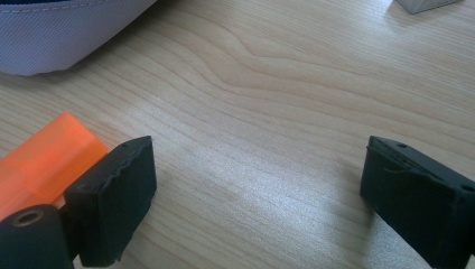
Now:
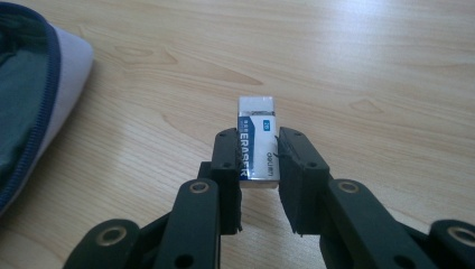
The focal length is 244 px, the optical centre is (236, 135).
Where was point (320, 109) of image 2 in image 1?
out of view
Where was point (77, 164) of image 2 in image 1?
out of view
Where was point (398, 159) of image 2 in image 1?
out of view
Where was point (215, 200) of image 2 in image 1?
on the gripper
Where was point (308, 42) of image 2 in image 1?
out of view
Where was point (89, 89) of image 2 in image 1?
out of view
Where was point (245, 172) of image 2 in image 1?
out of view
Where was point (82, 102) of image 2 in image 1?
out of view
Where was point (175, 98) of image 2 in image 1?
out of view
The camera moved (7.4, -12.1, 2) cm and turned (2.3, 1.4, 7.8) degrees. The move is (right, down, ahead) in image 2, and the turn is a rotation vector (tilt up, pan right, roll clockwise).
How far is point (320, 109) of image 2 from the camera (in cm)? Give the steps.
Same point in image 1: out of view, so can't triangulate
Depth: about 16.7 cm
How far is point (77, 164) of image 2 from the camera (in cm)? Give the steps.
Same point in image 1: out of view, so can't triangulate
Depth: about 15.5 cm
